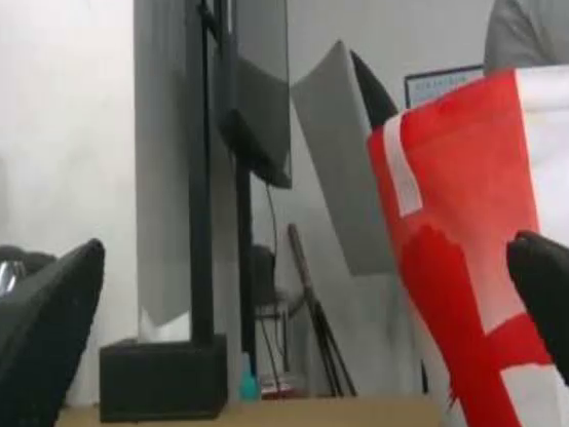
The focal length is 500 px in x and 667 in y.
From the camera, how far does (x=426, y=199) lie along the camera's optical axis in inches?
15.93

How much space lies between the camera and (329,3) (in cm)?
340.5

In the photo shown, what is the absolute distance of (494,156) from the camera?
0.37 meters

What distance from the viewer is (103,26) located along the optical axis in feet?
3.31

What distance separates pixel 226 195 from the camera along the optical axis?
1.54m

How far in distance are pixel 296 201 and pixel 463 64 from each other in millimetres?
1297

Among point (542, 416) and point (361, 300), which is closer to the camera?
point (542, 416)

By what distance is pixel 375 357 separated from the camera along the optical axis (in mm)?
3533

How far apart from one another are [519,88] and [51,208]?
0.91m

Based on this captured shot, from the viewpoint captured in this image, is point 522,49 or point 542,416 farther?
point 522,49

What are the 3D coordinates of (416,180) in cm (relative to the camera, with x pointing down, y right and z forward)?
(-2.1, 10.7, 41.2)

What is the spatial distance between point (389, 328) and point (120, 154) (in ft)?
9.31

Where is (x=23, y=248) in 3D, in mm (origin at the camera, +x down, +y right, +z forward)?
(54, -534, 997)

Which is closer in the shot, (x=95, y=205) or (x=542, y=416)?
(x=542, y=416)

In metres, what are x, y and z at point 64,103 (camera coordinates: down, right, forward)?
(-0.171, -0.455, 1.008)

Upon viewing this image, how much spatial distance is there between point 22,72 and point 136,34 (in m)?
0.25

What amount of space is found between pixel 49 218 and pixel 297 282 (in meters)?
2.41

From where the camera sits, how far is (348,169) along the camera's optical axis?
1963 millimetres

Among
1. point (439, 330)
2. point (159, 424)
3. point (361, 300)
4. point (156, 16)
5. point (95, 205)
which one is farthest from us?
point (361, 300)

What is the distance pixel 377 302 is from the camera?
11.651ft

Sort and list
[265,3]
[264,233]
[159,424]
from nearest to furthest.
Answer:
[159,424] → [265,3] → [264,233]

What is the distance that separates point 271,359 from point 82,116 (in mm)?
1311

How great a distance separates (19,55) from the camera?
3.373ft
